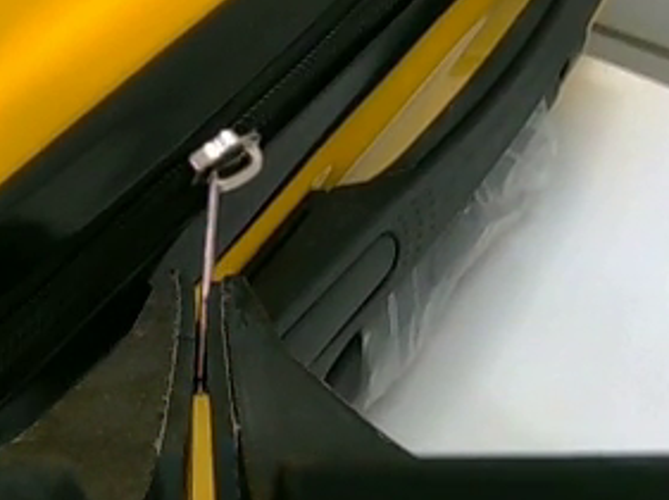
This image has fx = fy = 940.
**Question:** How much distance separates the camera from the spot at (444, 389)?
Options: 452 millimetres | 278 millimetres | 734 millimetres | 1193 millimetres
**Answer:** 278 millimetres

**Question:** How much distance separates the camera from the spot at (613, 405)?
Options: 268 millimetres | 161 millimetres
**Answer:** 268 millimetres

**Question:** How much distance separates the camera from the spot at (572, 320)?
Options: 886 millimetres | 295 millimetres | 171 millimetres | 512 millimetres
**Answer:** 295 millimetres

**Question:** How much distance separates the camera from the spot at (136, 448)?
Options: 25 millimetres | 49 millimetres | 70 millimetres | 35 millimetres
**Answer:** 70 millimetres

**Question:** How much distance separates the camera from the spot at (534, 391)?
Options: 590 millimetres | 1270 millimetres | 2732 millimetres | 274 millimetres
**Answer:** 274 millimetres

